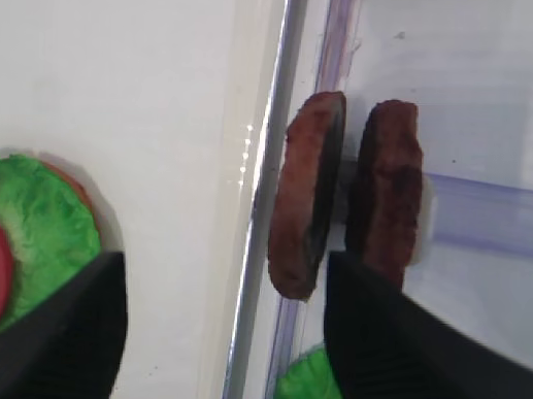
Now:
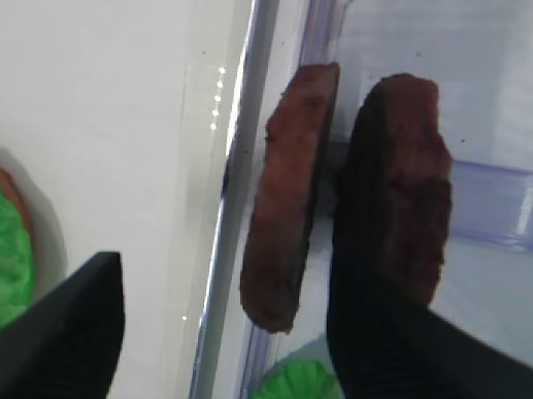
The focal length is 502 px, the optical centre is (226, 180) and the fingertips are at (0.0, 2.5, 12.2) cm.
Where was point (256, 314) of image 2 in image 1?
[279, 278]
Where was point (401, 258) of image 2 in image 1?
[385, 224]
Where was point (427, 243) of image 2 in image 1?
[404, 212]
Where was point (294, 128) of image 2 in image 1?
[306, 131]
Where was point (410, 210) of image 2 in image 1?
[391, 189]
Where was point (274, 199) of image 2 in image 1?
[292, 181]
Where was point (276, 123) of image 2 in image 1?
[293, 128]
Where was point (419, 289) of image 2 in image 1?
[399, 248]
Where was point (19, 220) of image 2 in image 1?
[91, 220]
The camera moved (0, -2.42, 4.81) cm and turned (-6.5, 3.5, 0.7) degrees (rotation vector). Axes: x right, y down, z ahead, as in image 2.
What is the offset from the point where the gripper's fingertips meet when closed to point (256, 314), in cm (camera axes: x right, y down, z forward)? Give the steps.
Match in image 1: (279, 278)
Lens distortion: small
With the camera's turn undone = (279, 278) rotated by (6.5, -3.5, -0.7) degrees = (248, 219)
Disparity in y = 219 − 314 = -95 px
Pixels from centre = 219 − 180 = 39 px
Depth = (focal length × move down − pixels from centre × move ahead) ÷ disparity = (502 × (-2.42) − 39 × 4.81) ÷ (-95) = (-1214.84 − 187.59) ÷ (-95) = -1402.43 ÷ (-95) = 14.8 cm
Right of the camera = (x − centre x) × depth ÷ focal length = (256 − 226) × 14.8 ÷ 502 = 0.9 cm
Down from the camera = (y − centre y) × depth ÷ focal length = (314 − 180) × 14.8 ÷ 502 = 4.0 cm
From the fingertips = (right, down, depth) − fingertips = (0.9, 4.0, 14.8) − (0.0, 2.5, 12.2) = (0.9, 1.5, 2.6) cm
Between the fingers? no
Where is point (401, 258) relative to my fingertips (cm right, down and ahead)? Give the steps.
Match in image 1: (385, 224)
Lens distortion: small
With the camera's turn undone = (385, 224) rotated by (6.5, -3.5, -0.7) degrees = (352, 165)
Disparity in y = 165 − 258 = -93 px
Pixels from centre = 165 − 180 = -15 px
Depth = (focal length × move down − pixels from centre × move ahead) ÷ disparity = (502 × (-2.42) − (-15) × 4.81) ÷ (-93) = (-1214.84 − (-72.15)) ÷ (-93) = -1142.69 ÷ (-93) = 12.3 cm
Right of the camera = (x − centre x) × depth ÷ focal length = (401 − 226) × 12.3 ÷ 502 = 4.3 cm
Down from the camera = (y − centre y) × depth ÷ focal length = (258 − 180) × 12.3 ÷ 502 = 1.9 cm
From the fingertips = (right, down, depth) − fingertips = (4.3, 1.9, 12.3) − (0.0, 2.5, 12.2) = (4.3, -0.6, 0.1) cm
Between the fingers? maybe
